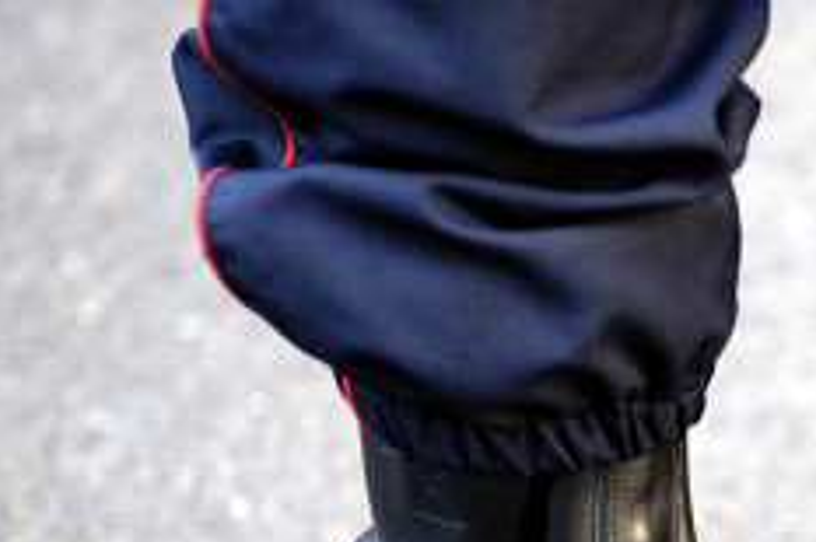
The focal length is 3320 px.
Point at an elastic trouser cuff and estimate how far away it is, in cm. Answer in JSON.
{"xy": [527, 435], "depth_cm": 126.8}
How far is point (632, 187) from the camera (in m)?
1.235
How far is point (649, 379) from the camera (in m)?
1.279
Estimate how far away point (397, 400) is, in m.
1.272
